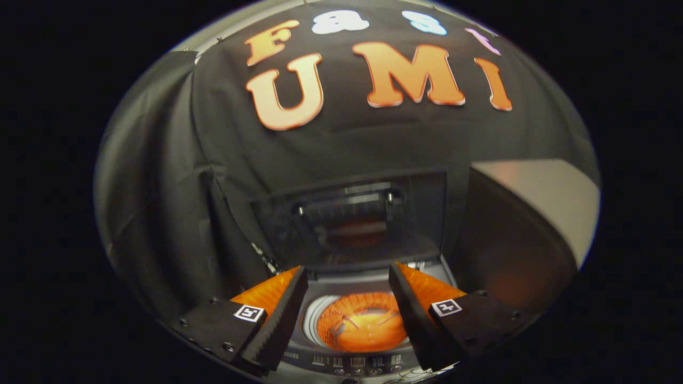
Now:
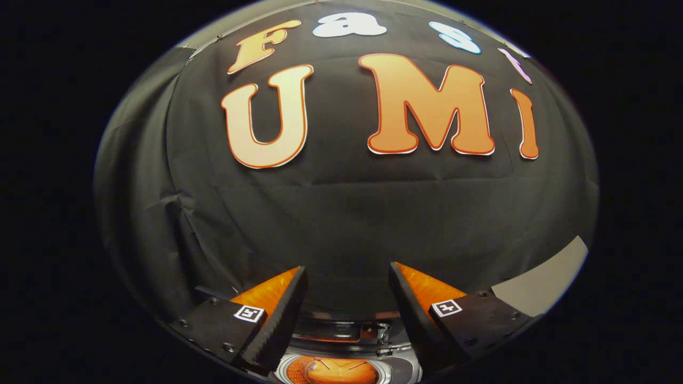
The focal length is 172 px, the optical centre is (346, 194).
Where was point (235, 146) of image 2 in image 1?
[263, 116]
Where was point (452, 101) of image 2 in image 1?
[423, 68]
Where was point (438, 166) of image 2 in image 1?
[422, 112]
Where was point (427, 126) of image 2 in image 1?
[407, 86]
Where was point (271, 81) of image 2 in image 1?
[289, 67]
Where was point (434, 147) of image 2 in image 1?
[415, 100]
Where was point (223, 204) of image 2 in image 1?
[252, 167]
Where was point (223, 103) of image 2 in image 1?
[248, 87]
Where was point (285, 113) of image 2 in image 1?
[304, 87]
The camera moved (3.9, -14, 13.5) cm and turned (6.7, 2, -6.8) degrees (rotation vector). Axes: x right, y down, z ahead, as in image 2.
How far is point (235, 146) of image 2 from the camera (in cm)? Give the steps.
Match in image 1: (263, 116)
Lens distortion: too large to triangulate
Depth by eye ≈ 40.0 cm
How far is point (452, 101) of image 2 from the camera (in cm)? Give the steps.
Match in image 1: (423, 68)
Lens distortion: too large to triangulate
Depth by eye ≈ 28.1 cm
